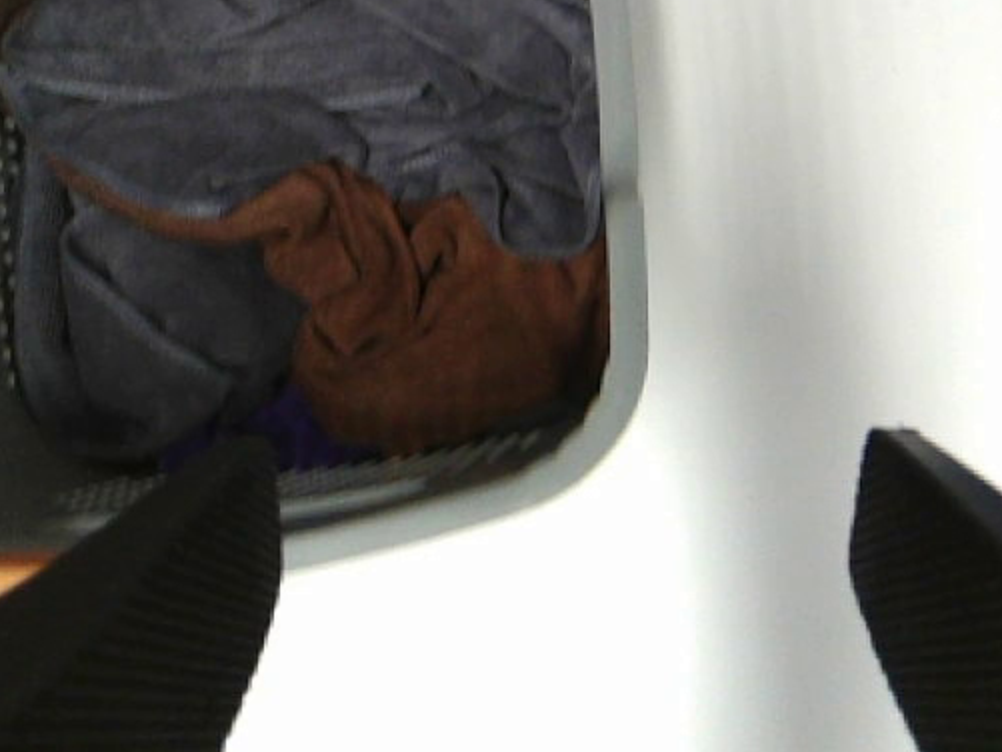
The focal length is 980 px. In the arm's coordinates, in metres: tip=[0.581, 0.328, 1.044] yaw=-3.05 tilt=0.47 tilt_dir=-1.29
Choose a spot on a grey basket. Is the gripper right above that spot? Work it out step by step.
Grey basket: at (619, 311)
Spot straight below the gripper: (602, 423)
Offset right in the picture: about 0.004 m
Offset up in the picture: about 0.028 m
Picture right, in the arm's axes = (cos(yaw), sin(yaw)) = (cos(-3.05), sin(-3.05)) = (-0.996, -0.091)
Picture up, in the arm's axes = (-sin(yaw), cos(yaw)) = (0.091, -0.996)
Move = offset right * picture right + offset up * picture up = 0.004 * (-0.996, -0.091) + 0.028 * (0.091, -0.996) = (-0.001, -0.028) m
Goal = tip + move = (0.581, 0.328) + (-0.001, -0.028) = (0.580, 0.300) m
Distance to move = sqrt((-0.001)^2 + (-0.028)^2) = 0.028 m
Lined up (within 0.02 m)? 0.028 >= 0.02, so no
